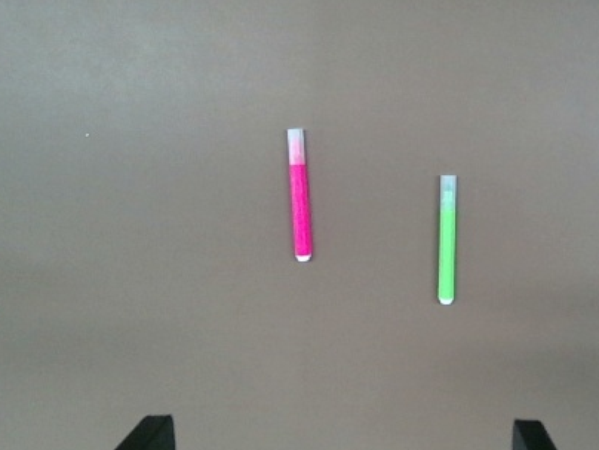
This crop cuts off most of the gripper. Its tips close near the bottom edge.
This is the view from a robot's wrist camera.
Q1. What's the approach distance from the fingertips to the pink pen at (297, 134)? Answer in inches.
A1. about 16.6 inches

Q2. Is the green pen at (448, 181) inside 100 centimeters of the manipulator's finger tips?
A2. yes

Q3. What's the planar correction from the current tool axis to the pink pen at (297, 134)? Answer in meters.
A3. left: 0.075 meters, then up: 0.102 meters

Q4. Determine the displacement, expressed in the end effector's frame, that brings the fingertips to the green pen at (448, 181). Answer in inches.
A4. right: 3.0 inches, then up: 2.1 inches, then forward: 16.7 inches

